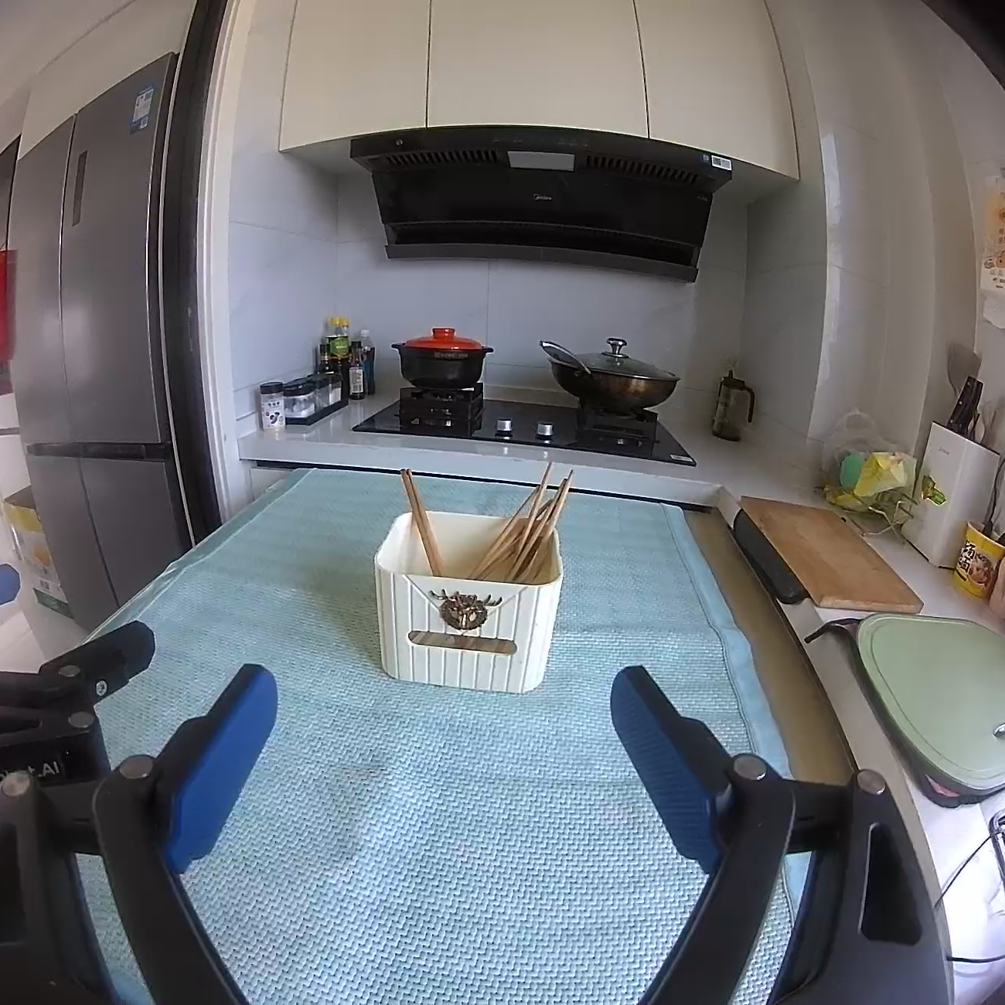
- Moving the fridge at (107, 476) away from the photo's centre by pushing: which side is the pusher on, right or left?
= right
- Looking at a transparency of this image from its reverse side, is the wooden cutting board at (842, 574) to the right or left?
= left
